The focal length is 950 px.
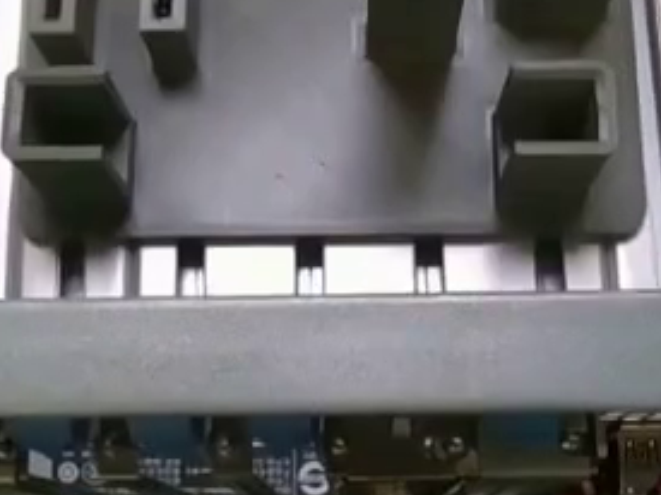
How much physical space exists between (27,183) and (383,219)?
0.120m

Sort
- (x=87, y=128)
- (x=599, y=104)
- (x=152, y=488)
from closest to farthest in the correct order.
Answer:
(x=152, y=488)
(x=599, y=104)
(x=87, y=128)

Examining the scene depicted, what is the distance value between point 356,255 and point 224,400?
192mm

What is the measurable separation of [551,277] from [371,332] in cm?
19.7

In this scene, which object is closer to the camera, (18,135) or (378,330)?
(378,330)

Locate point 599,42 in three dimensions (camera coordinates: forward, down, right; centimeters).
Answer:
(33.6, -7.0, 9.2)

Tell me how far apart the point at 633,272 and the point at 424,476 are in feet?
0.562

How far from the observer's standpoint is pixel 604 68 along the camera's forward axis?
28.5cm

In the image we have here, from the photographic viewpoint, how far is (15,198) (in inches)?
12.80

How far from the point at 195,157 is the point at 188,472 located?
0.553ft

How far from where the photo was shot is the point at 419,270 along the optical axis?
1.035ft

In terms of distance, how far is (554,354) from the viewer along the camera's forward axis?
0.128 m

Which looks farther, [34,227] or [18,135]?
[34,227]

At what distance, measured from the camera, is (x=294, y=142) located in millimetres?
323

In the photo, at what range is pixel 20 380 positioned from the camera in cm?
12.8

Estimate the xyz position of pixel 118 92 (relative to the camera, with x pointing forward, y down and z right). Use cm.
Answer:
(30.3, -4.7, -6.6)

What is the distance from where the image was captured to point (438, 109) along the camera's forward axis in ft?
1.074

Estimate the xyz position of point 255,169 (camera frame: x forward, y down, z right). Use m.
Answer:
(0.321, -0.025, -0.025)

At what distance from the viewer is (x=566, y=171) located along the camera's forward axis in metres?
0.289

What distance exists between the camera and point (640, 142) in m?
0.325

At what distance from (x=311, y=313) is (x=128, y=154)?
0.201 metres

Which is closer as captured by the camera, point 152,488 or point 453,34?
point 152,488

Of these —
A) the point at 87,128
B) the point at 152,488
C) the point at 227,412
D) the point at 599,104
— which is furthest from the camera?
the point at 87,128
